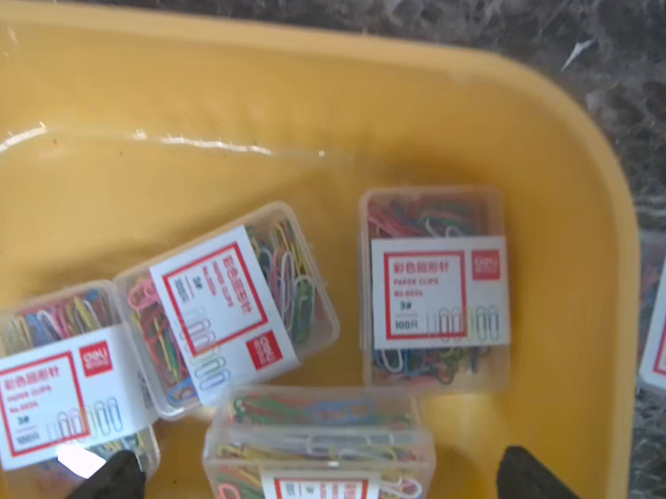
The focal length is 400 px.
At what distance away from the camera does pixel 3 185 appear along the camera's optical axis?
16.0 centimetres

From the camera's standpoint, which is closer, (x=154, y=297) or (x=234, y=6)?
(x=154, y=297)

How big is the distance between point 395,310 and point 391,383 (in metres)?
0.024

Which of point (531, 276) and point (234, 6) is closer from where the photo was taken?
point (531, 276)

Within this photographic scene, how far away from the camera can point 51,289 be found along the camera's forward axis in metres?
0.160

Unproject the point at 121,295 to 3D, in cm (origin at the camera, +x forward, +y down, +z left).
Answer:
(13.9, 1.5, 7.5)

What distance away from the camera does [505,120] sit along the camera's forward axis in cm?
11.4

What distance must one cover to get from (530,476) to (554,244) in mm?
65

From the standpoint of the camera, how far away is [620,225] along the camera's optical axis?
0.104 meters

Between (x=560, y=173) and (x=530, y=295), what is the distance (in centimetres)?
3.9

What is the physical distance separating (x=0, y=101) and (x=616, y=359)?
0.694 ft

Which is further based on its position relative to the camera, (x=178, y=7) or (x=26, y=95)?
(x=178, y=7)

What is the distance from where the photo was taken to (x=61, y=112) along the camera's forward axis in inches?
5.97

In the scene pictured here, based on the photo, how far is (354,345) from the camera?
16.2 centimetres

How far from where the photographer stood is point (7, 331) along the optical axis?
0.138m

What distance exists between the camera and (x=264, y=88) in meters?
0.124

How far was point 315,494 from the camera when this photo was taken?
0.411 ft

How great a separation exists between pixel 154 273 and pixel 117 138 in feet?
0.211

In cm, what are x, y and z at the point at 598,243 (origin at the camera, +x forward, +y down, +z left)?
(10.9, -0.1, -7.1)

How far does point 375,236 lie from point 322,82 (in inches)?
2.03

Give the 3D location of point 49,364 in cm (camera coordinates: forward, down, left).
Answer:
(13.4, 3.7, 9.8)
